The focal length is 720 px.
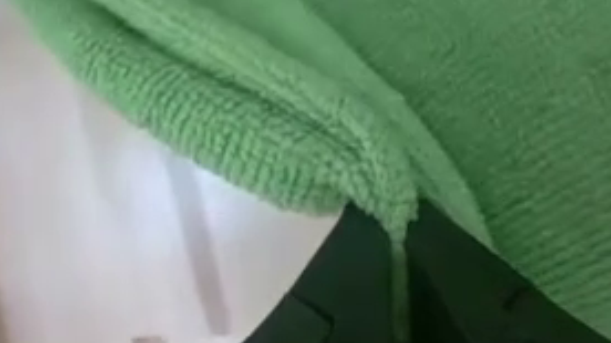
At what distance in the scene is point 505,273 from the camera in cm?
8.1

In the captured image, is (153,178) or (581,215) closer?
(581,215)

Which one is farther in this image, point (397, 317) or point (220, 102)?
point (220, 102)

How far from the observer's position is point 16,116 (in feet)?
0.803

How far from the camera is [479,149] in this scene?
4.75 inches

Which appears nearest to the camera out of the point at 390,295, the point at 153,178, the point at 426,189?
the point at 390,295

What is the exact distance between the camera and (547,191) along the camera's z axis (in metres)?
0.117

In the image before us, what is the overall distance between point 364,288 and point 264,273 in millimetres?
104

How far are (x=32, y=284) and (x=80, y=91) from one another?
0.075 m

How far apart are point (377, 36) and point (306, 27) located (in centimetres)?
1.3

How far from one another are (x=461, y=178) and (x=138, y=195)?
0.115 meters

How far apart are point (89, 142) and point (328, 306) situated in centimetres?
16.3

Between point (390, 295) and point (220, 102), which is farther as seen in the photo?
point (220, 102)

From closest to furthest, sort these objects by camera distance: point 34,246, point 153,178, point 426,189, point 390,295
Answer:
point 390,295
point 426,189
point 153,178
point 34,246

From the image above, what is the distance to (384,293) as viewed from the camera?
0.077 metres

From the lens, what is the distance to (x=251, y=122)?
117 millimetres

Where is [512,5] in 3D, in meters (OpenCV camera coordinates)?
(0.035, -0.028, 0.118)

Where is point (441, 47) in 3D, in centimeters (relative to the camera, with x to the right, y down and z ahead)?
(2.4, -2.2, 12.4)

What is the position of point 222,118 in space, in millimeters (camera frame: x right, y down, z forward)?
(-14, -9, 118)

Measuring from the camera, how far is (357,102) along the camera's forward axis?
113 millimetres

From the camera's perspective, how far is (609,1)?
0.361 feet

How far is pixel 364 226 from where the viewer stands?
9.5 cm

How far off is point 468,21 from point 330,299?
0.066 metres
